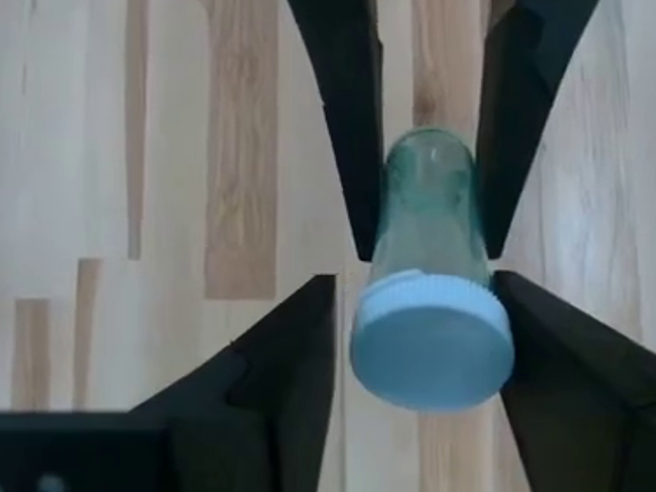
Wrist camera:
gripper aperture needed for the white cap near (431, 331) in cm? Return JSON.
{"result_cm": 2.4}
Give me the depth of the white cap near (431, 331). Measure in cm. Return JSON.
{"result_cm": 8.3}
